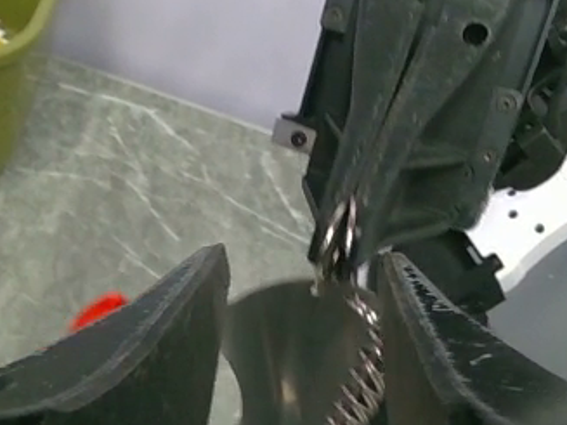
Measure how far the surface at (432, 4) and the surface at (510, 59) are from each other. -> approx. 3.6 cm
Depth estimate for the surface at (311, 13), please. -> approx. 71.6 cm
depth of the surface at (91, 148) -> approx. 66.7 cm
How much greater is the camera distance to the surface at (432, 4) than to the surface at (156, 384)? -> approx. 10.1 cm
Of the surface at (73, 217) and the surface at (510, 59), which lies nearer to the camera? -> the surface at (510, 59)
